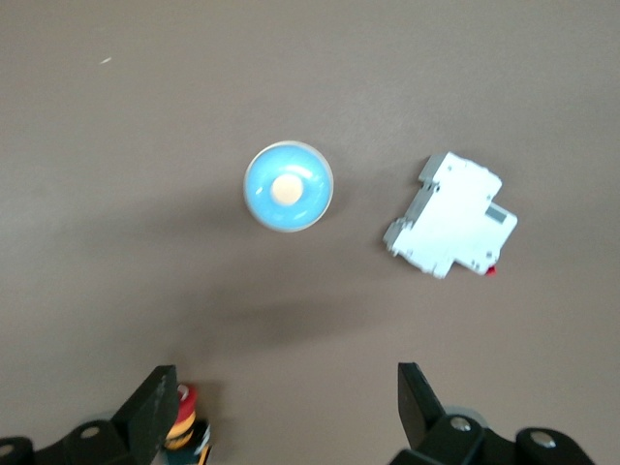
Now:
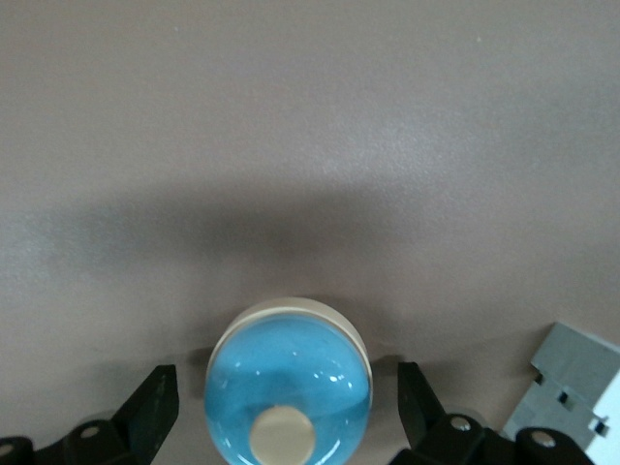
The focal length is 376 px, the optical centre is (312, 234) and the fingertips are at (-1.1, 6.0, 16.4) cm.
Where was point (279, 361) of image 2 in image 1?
[285, 158]
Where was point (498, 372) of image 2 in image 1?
[400, 185]
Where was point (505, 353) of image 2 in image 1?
[404, 173]
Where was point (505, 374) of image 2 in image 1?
[404, 185]
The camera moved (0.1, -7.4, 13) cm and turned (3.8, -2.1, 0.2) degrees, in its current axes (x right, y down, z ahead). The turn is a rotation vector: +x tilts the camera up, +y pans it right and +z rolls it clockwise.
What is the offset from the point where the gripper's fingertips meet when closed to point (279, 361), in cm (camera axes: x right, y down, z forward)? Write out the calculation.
In image 1: (285, 158)
Lens distortion: small
With the camera's turn undone = (285, 158) rotated by (-3.8, 2.1, -0.2) degrees = (299, 184)
Parallax in y = 184 - 361 = -177 px
Pixels from centre = 184 - 234 = -50 px
Depth = (focal length * move down - pixels from centre * move ahead) / parallax = (376 * (-7.4) - (-50) * 13) / (-177) = (-2782.4 - (-650)) / (-177) = -2132.4 / (-177) = 12.0 cm
Right of the camera = (x - centre x) * depth / focal length = (279 - 312) * 12.0 / 376 = -1.1 cm
Down from the camera = (y - centre y) * depth / focal length = (361 - 234) * 12.0 / 376 = 4.1 cm
From the fingertips = (right, down, depth) - fingertips = (-1.1, 4.1, 12.0) - (-1.1, 6.0, 16.4) = (0.0, -1.9, -4.4) cm
Would closing now pinch that exact spot? no
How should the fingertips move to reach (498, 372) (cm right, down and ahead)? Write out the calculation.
In image 1: (400, 185)
Lens distortion: small
With the camera's turn undone = (400, 185) rotated by (-3.8, 2.1, -0.2) degrees = (414, 210)
Parallax in y = 210 - 372 = -162 px
Pixels from centre = 210 - 234 = -24 px
Depth = (focal length * move down - pixels from centre * move ahead) / parallax = (376 * (-7.4) - (-24) * 13) / (-162) = (-2782.4 - (-312)) / (-162) = -2470.4 / (-162) = 15.2 cm
Right of the camera = (x - centre x) * depth / focal length = (498 - 312) * 15.2 / 376 = 7.5 cm
Down from the camera = (y - centre y) * depth / focal length = (372 - 234) * 15.2 / 376 = 5.6 cm
From the fingertips = (right, down, depth) - fingertips = (7.5, 5.6, 15.2) - (-1.1, 6.0, 16.4) = (8.6, -0.4, -1.2) cm
Would closing now pinch that exact spot? no
